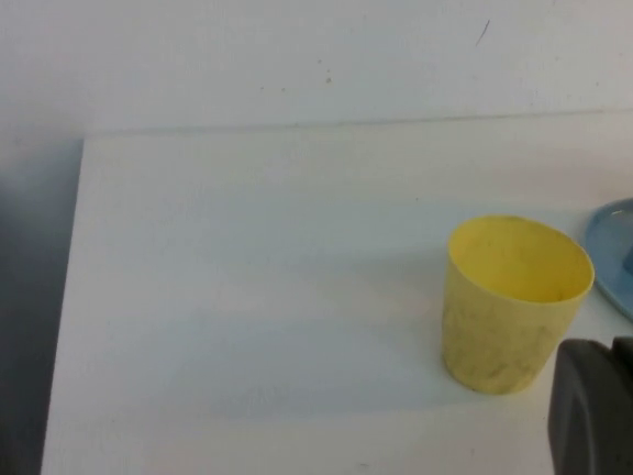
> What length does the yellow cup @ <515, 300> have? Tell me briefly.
10.3 centimetres end to end.
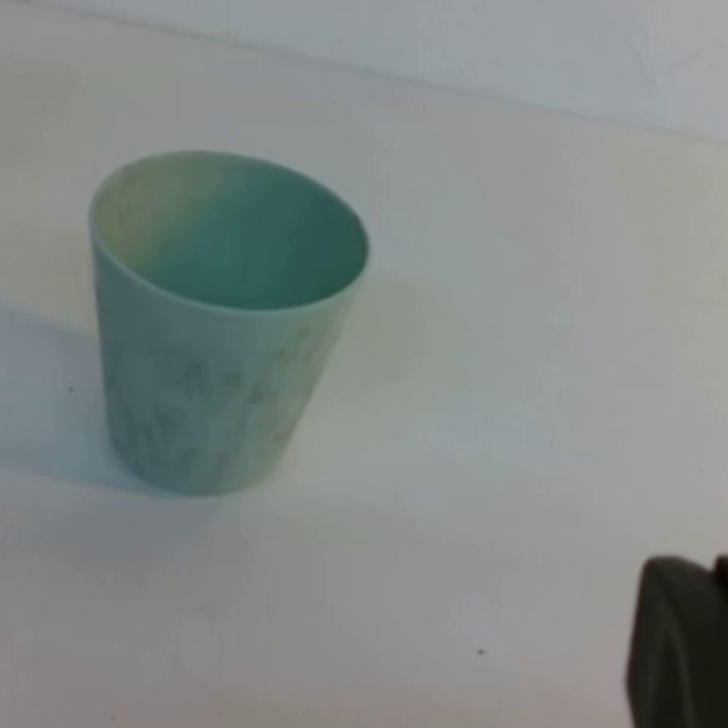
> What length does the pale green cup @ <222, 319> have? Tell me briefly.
10.6 centimetres end to end.
